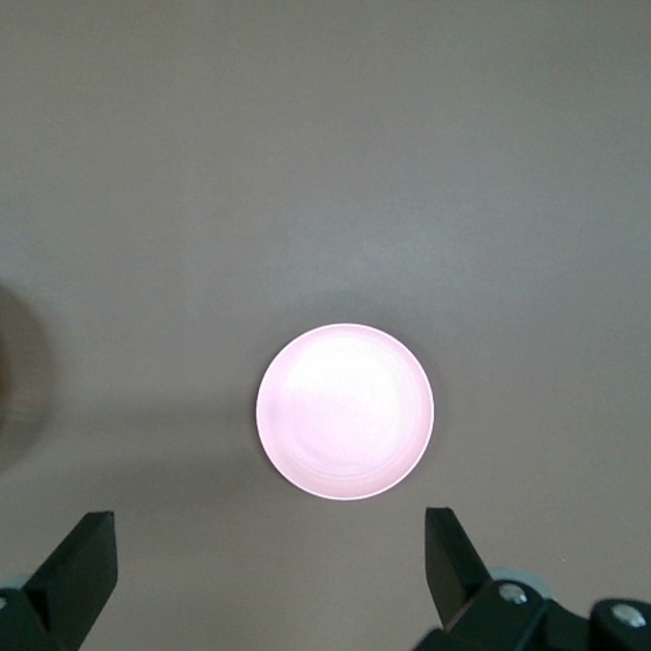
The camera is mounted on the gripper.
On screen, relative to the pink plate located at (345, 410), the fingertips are lower.
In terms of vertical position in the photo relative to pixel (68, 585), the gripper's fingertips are further up.
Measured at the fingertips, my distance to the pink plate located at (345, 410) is 43.6 cm.
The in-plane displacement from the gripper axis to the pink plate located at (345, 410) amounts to 5.9 cm to the right and 8.3 cm down.
